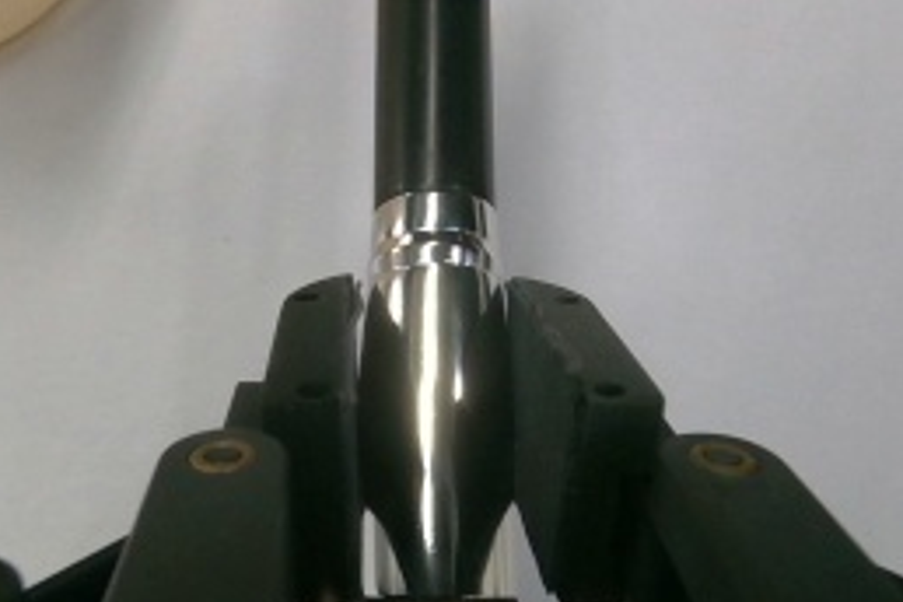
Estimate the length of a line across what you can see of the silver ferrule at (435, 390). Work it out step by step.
Physical size ≈ 5.4 cm
Opposite edges: (435, 194), (435, 596)
Apparent size = 596 - 194 = 402 px
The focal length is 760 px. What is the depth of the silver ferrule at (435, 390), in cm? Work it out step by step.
Depth = focal length × physical size / apparent size = 760 × 5.4 / 402 = 10.2 cm
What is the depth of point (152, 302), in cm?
17.7
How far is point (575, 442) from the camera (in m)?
0.081
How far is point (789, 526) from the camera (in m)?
0.069
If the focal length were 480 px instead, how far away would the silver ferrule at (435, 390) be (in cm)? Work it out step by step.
Depth = focal length × physical size / apparent size = 480 × 5.4 / 402 = 6.4 cm
